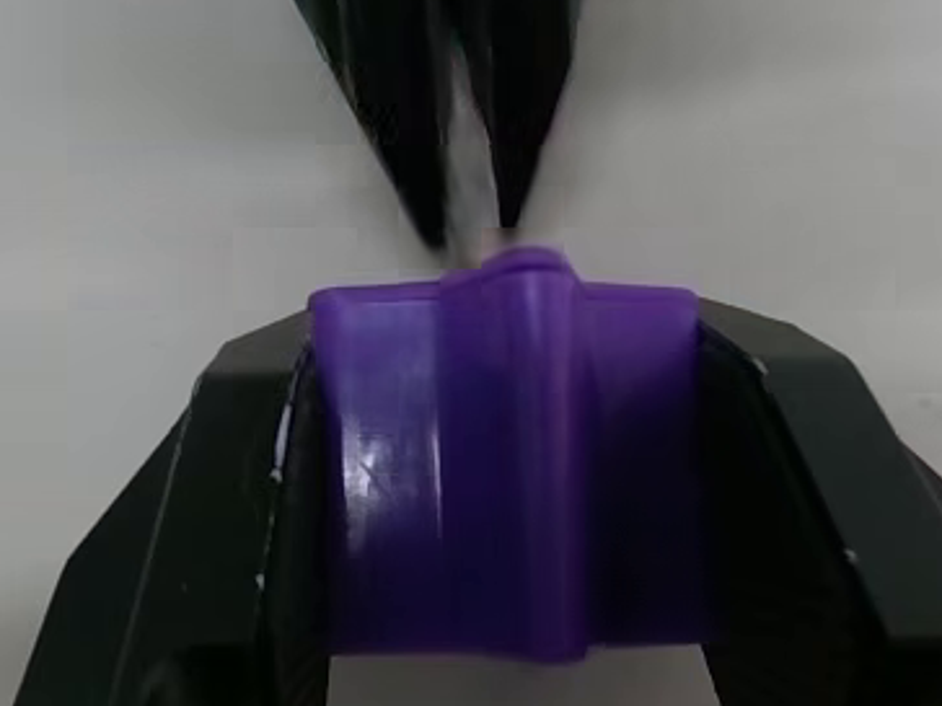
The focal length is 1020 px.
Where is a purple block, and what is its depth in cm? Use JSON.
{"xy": [503, 477], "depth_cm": 7.6}
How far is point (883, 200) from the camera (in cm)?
10.8
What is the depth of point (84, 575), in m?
0.064
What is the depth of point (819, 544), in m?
0.062
